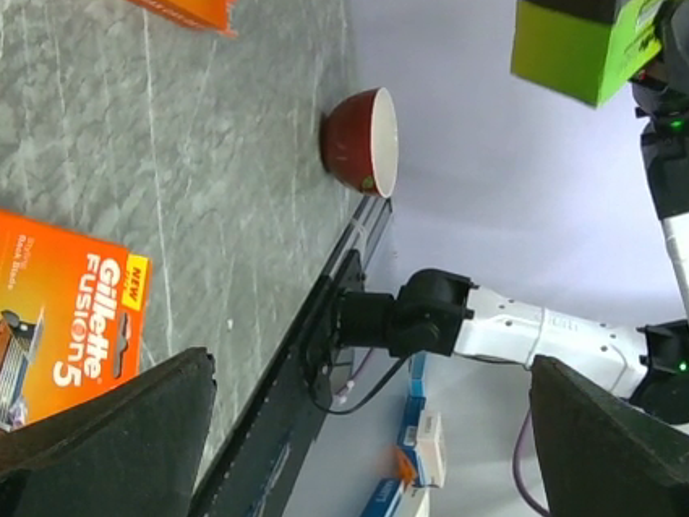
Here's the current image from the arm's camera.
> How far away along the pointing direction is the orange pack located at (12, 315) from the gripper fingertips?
74 mm
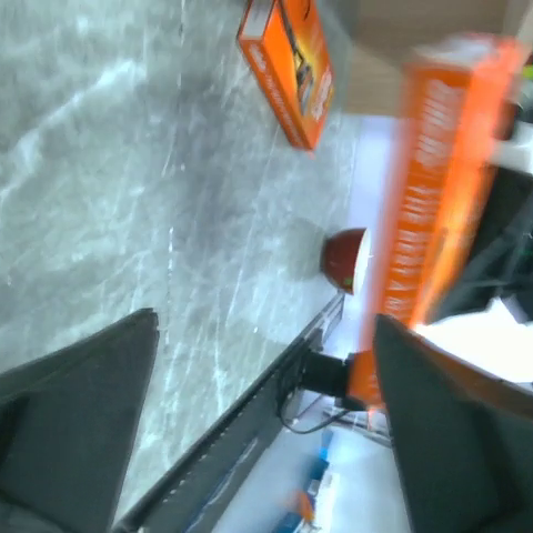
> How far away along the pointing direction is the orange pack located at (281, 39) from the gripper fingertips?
292 mm
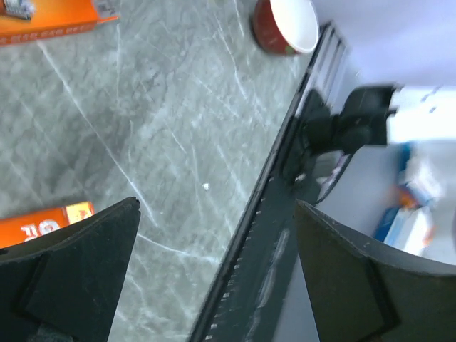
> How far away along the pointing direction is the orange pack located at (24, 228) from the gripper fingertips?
20 mm
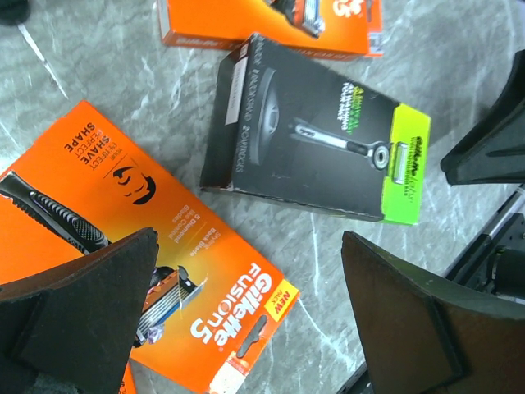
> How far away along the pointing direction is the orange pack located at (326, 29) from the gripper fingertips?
188 mm
